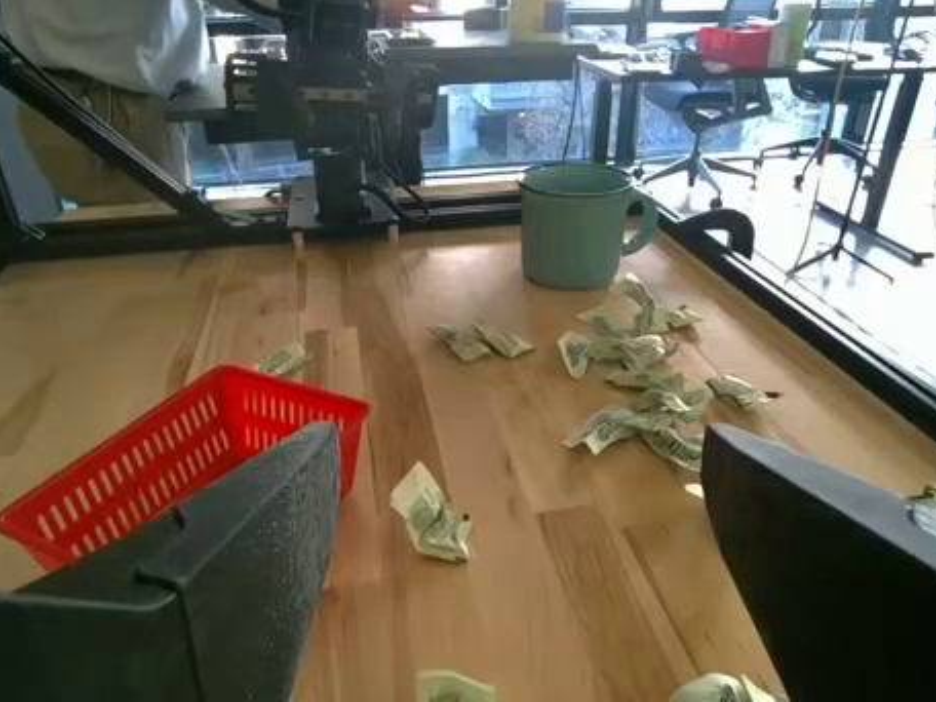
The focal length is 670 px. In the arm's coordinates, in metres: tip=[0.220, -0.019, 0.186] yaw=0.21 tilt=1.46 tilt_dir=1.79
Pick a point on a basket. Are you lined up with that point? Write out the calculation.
Basket: pixel (239, 407)
Going straight down, the gripper lands: below the image
Error right in the image ~ -0.160 m
Error up in the image ~ 0.262 m
Image right, in the arm's axes = (cos(yaw), sin(yaw)) = (cos(0.21), sin(0.21)) = (0.978, 0.208)
Image up, in the arm's axes = (-sin(yaw), cos(yaw)) = (-0.208, 0.978)
Move = error right * image right + error up * image up = -0.160 * (0.978, 0.208) + 0.262 * (-0.208, 0.978) = (-0.211, 0.223) m
Goal = tip + move = (0.220, -0.019) + (-0.211, 0.223) = (0.009, 0.204) m
Distance to move = sqrt((-0.211)**2 + 0.223**2) = 0.307 m
Lined up (within 0.02 m)? 0.307 >= 0.02, so no
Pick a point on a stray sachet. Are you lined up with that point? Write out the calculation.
Stray sachet: pixel (440, 528)
Going straight down, the gripper lands: below the image
Error right in the image ~ -0.034 m
Error up in the image ~ 0.197 m
Image right, in the arm's axes = (cos(yaw), sin(yaw)) = (cos(0.21), sin(0.21)) = (0.978, 0.208)
Image up, in the arm's axes = (-sin(yaw), cos(yaw)) = (-0.208, 0.978)
Move = error right * image right + error up * image up = -0.034 * (0.978, 0.208) + 0.197 * (-0.208, 0.978) = (-0.074, 0.186) m
Goal = tip + move = (0.220, -0.019) + (-0.074, 0.186) = (0.146, 0.167) m
Distance to move = sqrt((-0.074)**2 + 0.186**2) = 0.200 m
Lined up (within 0.02 m)? 0.200 >= 0.02, so no
